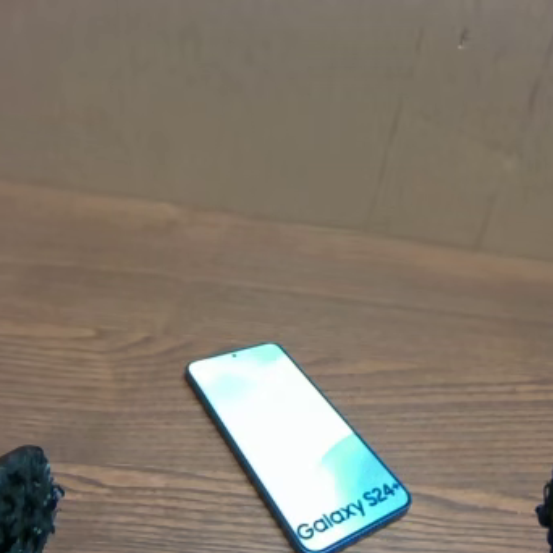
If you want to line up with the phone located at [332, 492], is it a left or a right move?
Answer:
right
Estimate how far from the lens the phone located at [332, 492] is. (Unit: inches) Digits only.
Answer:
11.4
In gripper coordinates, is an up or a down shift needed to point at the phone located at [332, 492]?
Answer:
down
